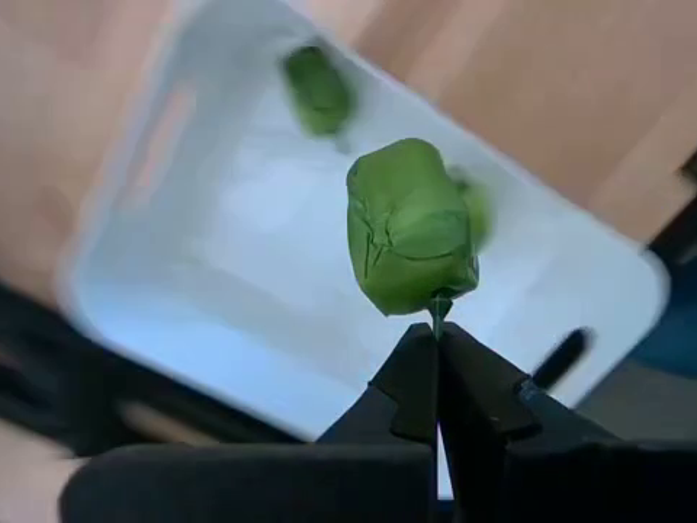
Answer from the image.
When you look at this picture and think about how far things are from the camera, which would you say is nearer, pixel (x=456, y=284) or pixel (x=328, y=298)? pixel (x=456, y=284)
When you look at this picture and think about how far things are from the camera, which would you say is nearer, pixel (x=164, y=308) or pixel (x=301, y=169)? pixel (x=301, y=169)
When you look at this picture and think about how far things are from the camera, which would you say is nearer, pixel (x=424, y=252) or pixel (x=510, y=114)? pixel (x=424, y=252)
